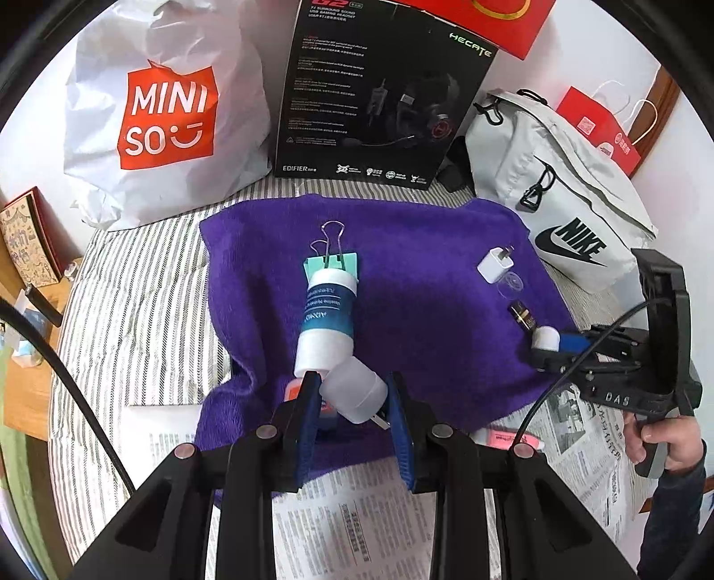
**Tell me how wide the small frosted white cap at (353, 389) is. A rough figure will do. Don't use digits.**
One inch.

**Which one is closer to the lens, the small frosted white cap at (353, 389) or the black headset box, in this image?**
The small frosted white cap.

